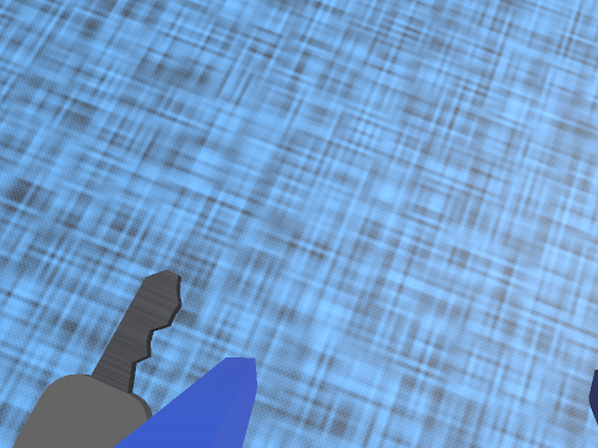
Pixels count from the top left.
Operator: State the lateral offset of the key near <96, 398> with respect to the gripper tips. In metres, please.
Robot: left 0.062 m
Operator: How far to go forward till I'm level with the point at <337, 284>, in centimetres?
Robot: 1.5 cm
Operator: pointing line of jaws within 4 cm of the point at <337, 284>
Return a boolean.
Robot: true
